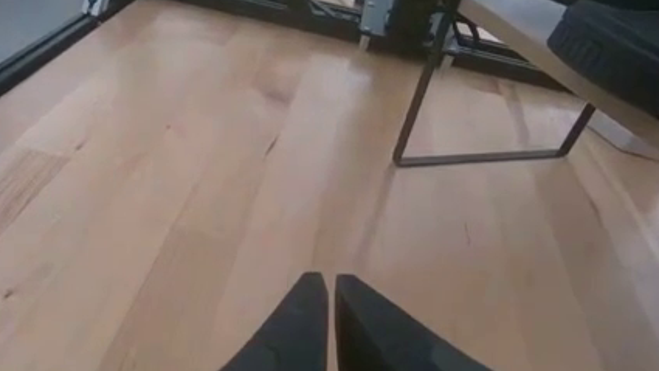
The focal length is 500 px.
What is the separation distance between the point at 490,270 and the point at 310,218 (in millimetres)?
133

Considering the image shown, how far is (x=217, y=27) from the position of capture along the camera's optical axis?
2.005ft

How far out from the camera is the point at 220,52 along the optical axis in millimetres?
557

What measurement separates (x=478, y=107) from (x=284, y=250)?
34.3 centimetres

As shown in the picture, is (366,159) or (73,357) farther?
(366,159)

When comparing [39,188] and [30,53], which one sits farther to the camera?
[30,53]

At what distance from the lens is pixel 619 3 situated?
9.72 inches

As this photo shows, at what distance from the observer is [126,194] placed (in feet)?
1.11

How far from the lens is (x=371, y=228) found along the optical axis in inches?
14.55

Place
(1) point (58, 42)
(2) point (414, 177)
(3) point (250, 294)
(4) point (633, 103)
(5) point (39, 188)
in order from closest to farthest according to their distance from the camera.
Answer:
(4) point (633, 103), (3) point (250, 294), (5) point (39, 188), (2) point (414, 177), (1) point (58, 42)

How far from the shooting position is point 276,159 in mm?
415

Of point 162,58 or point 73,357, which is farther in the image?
point 162,58

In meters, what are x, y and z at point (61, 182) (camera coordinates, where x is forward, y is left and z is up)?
(0.334, 0.186, 0.003)

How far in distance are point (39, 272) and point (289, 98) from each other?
297mm

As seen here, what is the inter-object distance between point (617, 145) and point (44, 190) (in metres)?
0.56

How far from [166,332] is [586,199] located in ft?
1.28

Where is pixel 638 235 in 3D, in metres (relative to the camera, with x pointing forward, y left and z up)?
(0.445, -0.260, -0.043)

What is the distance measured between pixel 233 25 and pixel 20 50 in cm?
24.8

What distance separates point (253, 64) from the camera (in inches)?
21.61

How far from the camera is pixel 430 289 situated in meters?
0.33

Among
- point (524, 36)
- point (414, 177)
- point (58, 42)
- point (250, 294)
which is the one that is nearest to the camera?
point (524, 36)

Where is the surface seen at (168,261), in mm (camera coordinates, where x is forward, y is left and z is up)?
(299, 99, -46)

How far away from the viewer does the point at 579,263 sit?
1.292ft
